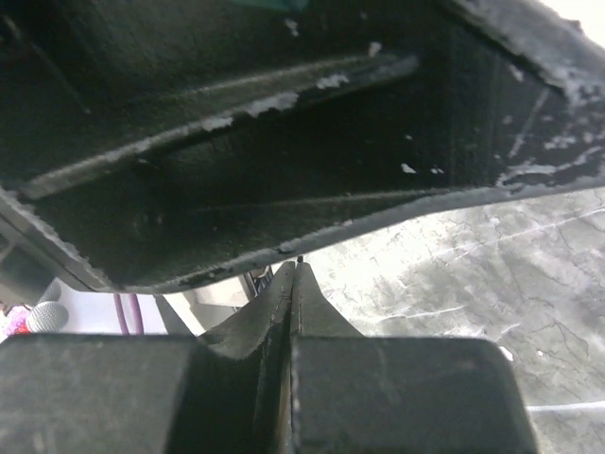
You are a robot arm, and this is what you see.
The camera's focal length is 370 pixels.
Query: Who's farther from the camera here, the point at (106,33) or the point at (367,315)?
Result: point at (367,315)
Query: Find the depth of the point at (487,336). I need it in mm. Just the number.
Result: 185
Query: Order the point at (200,223) and the point at (521,306) by distance to the camera: which is closest?
Result: point at (200,223)
Query: I want the one farther from the camera, the point at (584,15) or the point at (470,383).
Result: point at (584,15)
Query: Please estimate how far the point at (487,336) lies from the point at (367,315). I need it in mm. Just the number.
Result: 70
Query: What's the 3D distance the point at (521,306) to the point at (106,33) in mm? Just the number.
Result: 193
Query: Measure the point at (470,383) to the point at (200,223), straight line. I need it in mm. Just the number.
Result: 47
